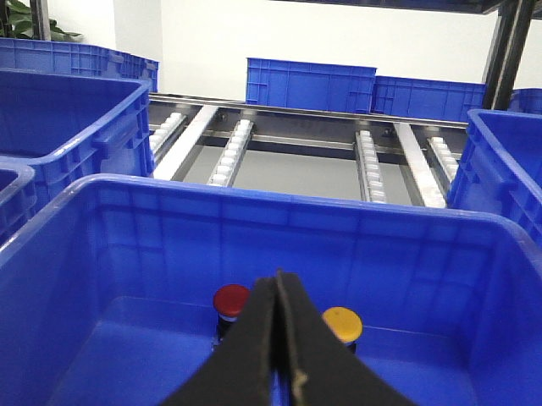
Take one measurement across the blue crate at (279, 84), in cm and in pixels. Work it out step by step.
Physical span ≈ 42.6 cm
Opposite edges: (247, 81), (372, 91)
Apparent span = √((372 − 247)² + (91 − 81)²) = 125 px
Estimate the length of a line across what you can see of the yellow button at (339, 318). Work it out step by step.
Physical span ≈ 3.6 cm
Opposite edges: (329, 308), (358, 337)
Apparent span = √((358 − 329)² + (337 − 308)²) = 41 px
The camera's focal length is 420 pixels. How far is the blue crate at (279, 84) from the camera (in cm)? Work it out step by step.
Depth = focal length × physical span ÷ apparent span = 420 × 42.6 ÷ 125 = 143.1 cm
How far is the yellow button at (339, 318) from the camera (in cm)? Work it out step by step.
Depth = focal length × physical span ÷ apparent span = 420 × 3.6 ÷ 41 = 36.9 cm
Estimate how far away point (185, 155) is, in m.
0.810
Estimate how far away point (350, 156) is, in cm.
107.5
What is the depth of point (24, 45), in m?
1.396
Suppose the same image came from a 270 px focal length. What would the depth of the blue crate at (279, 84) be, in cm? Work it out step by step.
Depth = focal length × physical span ÷ apparent span = 270 × 42.6 ÷ 125 = 92.0 cm
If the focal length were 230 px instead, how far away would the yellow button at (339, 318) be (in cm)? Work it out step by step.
Depth = focal length × physical span ÷ apparent span = 230 × 3.6 ÷ 41 = 20.2 cm
